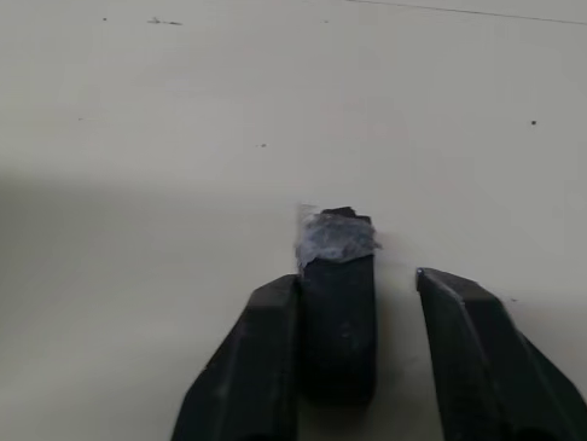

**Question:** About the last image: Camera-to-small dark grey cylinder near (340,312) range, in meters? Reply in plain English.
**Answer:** The distance between the lens and the small dark grey cylinder near (340,312) is 0.087 meters.

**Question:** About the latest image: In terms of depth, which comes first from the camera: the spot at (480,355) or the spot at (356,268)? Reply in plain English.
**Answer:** Between the spot at (480,355) and the spot at (356,268), the one closer to the camera is the spot at (480,355).

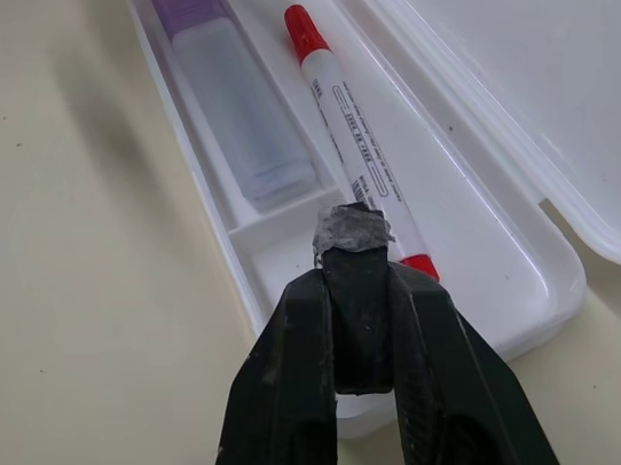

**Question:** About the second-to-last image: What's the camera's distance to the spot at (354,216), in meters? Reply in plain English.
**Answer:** The spot at (354,216) sits 0.102 meters from the camera.

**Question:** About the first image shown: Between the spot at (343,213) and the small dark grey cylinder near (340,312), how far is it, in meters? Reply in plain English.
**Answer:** The straight-line distance between the small dark grey cylinder near (340,312) and the spot at (343,213) is 0.024 meters.

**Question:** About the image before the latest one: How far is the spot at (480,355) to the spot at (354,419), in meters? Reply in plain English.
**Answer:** The distance separating the spot at (480,355) and the spot at (354,419) is roughly 0.036 meters.

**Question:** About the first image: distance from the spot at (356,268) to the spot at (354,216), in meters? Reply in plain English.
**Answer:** The real-world distance between the spot at (356,268) and the spot at (354,216) is approximately 0.014 meters.

